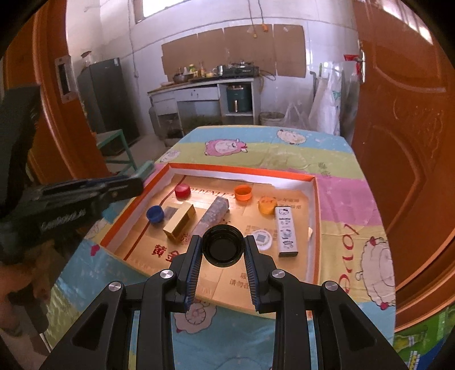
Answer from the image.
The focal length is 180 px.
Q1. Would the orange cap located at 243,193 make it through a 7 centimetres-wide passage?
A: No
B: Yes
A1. B: Yes

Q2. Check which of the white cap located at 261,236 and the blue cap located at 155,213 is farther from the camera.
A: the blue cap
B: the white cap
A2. A: the blue cap

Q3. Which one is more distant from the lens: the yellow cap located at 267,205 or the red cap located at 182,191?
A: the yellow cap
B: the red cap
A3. B: the red cap

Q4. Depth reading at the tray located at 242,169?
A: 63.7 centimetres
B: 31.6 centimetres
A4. B: 31.6 centimetres

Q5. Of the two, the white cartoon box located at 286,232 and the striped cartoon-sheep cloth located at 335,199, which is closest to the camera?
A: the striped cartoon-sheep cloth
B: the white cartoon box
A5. B: the white cartoon box

